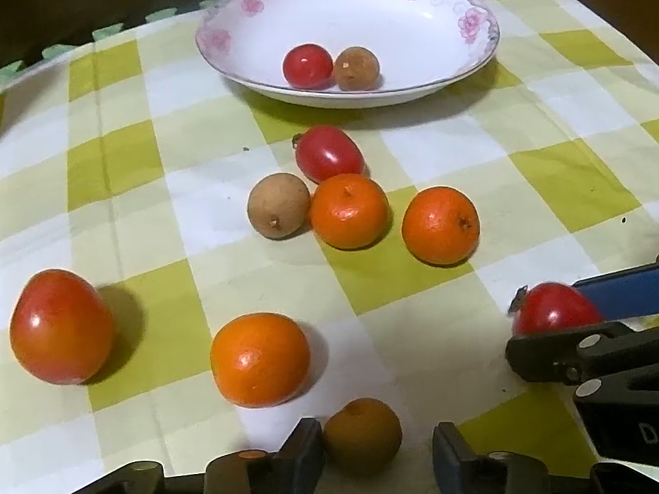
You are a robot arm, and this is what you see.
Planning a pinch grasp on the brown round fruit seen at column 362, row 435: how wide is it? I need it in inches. Roughly 1.0in.
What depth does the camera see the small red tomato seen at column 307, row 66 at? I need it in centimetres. Roughly 24.2cm.
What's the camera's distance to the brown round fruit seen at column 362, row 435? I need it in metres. Roughly 0.151m.
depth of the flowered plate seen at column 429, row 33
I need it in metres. Roughly 0.294m.
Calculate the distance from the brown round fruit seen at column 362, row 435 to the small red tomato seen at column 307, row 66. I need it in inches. Roughly 7.8in.
